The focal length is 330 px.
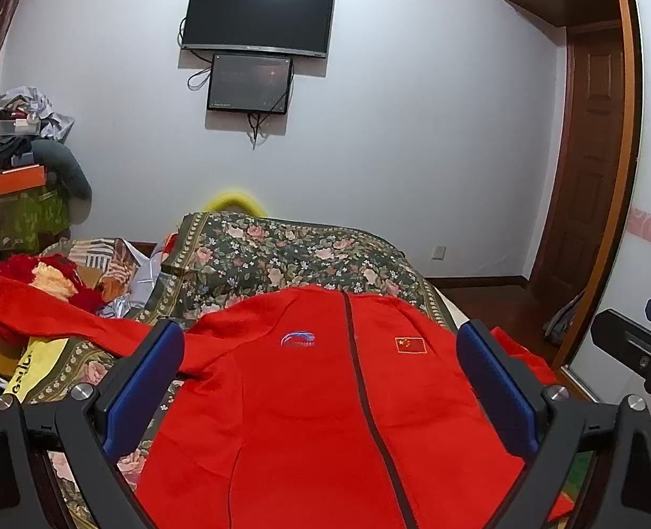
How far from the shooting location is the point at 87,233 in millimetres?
1477

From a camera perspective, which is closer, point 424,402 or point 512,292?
point 424,402

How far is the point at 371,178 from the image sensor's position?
1.684 meters

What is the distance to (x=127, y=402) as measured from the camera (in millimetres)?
72

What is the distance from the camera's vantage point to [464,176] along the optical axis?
1.784 m

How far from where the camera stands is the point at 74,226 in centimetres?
144.0

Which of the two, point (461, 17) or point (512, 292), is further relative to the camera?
point (512, 292)

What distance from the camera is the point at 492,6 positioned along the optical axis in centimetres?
133.0

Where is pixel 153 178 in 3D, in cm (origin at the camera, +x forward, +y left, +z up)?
(144.9, 87.6, 41.9)

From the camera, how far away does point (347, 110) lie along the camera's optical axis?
1.503m

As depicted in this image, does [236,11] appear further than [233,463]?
Yes

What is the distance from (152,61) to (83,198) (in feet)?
2.594

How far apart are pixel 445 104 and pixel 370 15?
25.31 inches

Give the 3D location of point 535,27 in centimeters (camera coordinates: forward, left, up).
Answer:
(141.5, -146.1, 154.9)

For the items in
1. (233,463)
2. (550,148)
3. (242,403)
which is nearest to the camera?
(233,463)

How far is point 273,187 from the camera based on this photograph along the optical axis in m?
1.605

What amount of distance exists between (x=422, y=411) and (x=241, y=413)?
247mm

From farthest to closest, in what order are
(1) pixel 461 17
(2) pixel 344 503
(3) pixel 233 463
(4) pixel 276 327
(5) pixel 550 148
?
1. (5) pixel 550 148
2. (1) pixel 461 17
3. (4) pixel 276 327
4. (3) pixel 233 463
5. (2) pixel 344 503

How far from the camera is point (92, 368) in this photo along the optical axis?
0.375 metres

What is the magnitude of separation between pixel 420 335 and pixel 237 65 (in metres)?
1.356

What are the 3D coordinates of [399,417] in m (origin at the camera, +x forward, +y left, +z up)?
(0.400, -0.100, -0.208)

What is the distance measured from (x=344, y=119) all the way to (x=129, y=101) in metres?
1.109

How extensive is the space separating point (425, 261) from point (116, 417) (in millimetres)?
2030
